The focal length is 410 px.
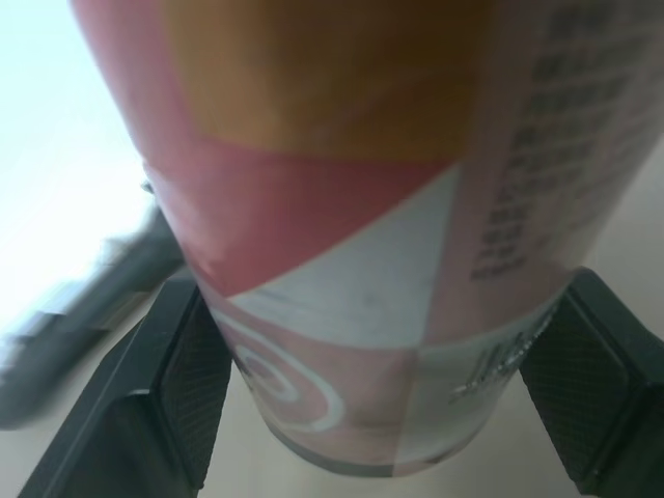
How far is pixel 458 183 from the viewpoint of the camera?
0.04 m

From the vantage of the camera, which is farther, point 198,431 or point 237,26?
point 198,431

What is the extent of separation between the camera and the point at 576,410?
65 millimetres

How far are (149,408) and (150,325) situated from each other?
0.01 meters

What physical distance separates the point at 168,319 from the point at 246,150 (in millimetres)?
33

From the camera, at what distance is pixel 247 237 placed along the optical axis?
0.05 m

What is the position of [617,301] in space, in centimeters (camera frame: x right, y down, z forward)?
(4.6, 0.9, 6.5)

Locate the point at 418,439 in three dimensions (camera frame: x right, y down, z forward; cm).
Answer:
(1.4, 3.1, 6.6)

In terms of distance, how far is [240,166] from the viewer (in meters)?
0.05

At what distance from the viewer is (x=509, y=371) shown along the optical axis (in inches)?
2.68

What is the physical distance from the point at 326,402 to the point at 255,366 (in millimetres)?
12

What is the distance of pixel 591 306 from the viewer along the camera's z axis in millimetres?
64

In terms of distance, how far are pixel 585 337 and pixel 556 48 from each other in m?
0.04

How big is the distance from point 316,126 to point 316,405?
4.1cm

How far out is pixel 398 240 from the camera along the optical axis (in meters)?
0.05

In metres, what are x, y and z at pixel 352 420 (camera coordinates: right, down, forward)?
(0.003, 0.026, 0.062)

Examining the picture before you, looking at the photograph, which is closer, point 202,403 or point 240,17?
point 240,17

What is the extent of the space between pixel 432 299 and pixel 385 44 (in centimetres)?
3.3

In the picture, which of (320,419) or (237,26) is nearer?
(237,26)

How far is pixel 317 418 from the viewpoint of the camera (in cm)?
6.3

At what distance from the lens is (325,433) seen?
0.216 feet
